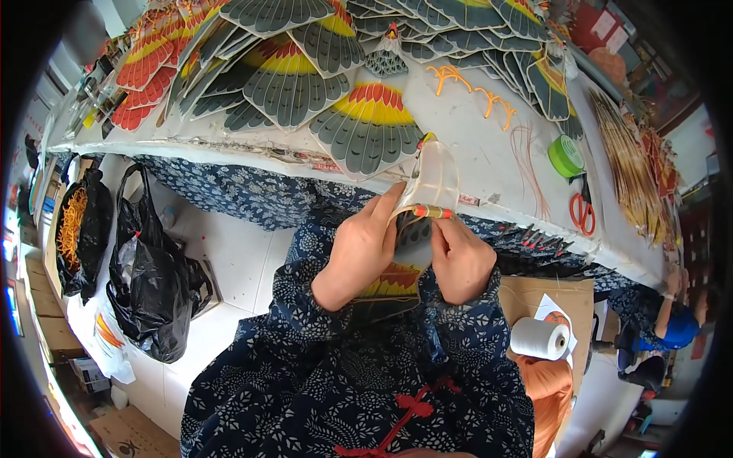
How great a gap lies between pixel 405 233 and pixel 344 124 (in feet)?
0.72

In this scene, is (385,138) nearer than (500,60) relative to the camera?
Yes

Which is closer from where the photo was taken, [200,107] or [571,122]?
[200,107]

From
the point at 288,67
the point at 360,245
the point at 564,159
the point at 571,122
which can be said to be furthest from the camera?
the point at 571,122

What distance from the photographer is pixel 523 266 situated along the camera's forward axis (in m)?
0.81

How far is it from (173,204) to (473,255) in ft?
5.74

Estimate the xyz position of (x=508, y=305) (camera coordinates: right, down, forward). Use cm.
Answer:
(41.9, 21.1, 59.0)

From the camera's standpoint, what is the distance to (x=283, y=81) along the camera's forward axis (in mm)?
363

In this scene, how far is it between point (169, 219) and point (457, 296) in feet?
5.38

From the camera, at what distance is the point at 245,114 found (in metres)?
0.39

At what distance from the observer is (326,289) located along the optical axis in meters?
0.28

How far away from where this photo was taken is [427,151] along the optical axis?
25.2cm

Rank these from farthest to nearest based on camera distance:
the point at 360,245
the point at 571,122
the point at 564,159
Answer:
the point at 571,122 → the point at 564,159 → the point at 360,245

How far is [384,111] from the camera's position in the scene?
39.6 centimetres

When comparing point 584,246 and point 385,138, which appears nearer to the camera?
point 385,138

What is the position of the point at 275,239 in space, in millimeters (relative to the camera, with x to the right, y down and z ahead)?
(-489, 27, 1189)

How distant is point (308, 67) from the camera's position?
14.37 inches

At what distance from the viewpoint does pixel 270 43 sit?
15.06 inches

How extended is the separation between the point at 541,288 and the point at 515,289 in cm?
13.6

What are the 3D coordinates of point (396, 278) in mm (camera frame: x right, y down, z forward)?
(51, 77, 407)

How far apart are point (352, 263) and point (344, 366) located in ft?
0.58

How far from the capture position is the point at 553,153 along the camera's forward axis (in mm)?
430

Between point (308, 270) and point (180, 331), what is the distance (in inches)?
28.88
